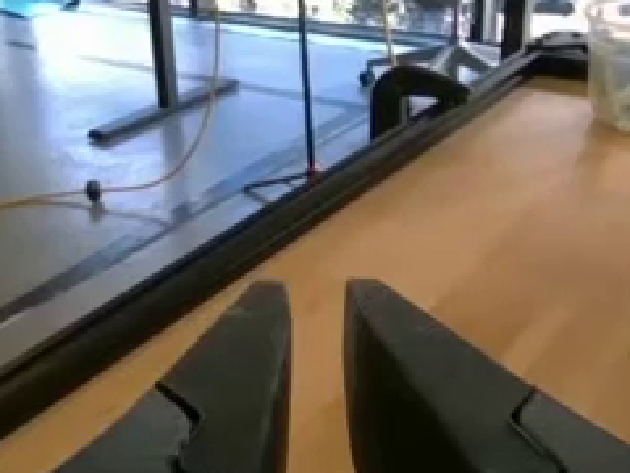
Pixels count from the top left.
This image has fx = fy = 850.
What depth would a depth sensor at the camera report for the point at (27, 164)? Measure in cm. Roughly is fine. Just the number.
270
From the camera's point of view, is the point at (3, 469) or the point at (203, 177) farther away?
point at (203, 177)
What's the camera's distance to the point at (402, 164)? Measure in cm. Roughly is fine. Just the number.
63
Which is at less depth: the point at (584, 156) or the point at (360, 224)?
point at (360, 224)
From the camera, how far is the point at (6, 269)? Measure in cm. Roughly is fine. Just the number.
210
